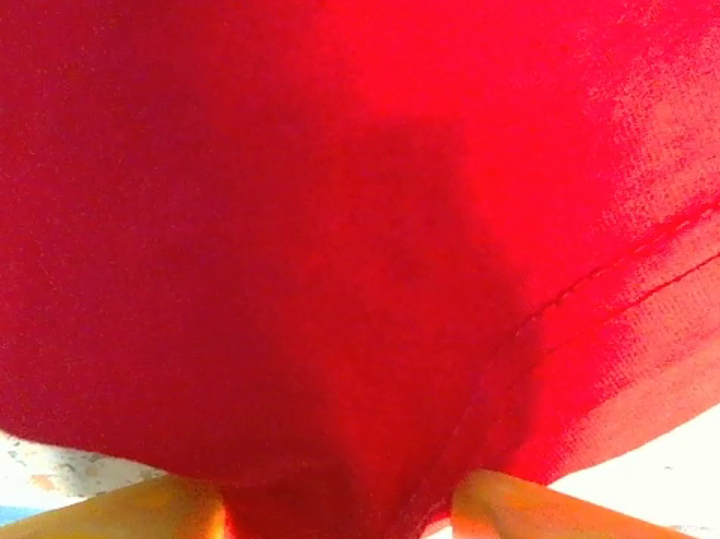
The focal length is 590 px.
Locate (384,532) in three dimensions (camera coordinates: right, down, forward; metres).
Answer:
(0.004, 0.042, 0.093)

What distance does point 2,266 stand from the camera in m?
0.071

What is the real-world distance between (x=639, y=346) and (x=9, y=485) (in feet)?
0.322

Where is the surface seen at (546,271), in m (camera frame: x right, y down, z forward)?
(0.025, 0.000, 0.081)

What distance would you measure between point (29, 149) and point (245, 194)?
2.5cm

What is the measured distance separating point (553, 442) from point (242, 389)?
48 millimetres

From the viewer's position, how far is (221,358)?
0.080m

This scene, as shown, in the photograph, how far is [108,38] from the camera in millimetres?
61

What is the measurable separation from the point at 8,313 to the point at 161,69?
38mm

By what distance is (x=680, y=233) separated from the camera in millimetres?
80

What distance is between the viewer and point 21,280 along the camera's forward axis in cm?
7.2

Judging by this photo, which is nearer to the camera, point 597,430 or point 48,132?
point 48,132

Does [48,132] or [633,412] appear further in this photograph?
[633,412]

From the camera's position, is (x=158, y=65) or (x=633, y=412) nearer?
(x=158, y=65)

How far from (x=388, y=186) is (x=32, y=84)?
42 mm

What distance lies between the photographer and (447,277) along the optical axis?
0.079 metres

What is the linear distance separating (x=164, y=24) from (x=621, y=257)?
65 mm

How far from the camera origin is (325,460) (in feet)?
0.279

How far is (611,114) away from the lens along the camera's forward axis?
73 millimetres

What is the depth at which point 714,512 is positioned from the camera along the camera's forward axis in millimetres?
110

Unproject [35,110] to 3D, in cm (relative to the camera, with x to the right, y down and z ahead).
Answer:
(-3.6, -1.8, 6.3)
